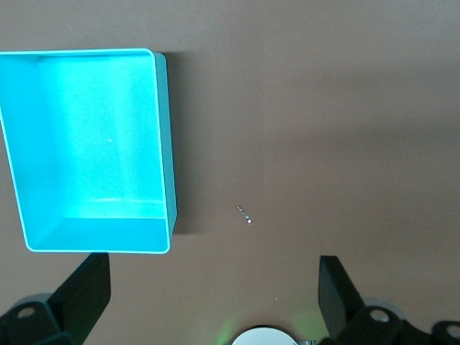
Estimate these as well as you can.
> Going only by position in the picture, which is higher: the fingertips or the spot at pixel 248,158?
The spot at pixel 248,158.
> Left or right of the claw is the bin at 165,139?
Left.
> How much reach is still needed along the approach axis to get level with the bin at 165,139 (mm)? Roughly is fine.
372 millimetres.
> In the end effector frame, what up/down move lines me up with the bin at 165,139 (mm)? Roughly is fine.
Up: 34 millimetres.
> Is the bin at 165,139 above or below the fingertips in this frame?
Above.
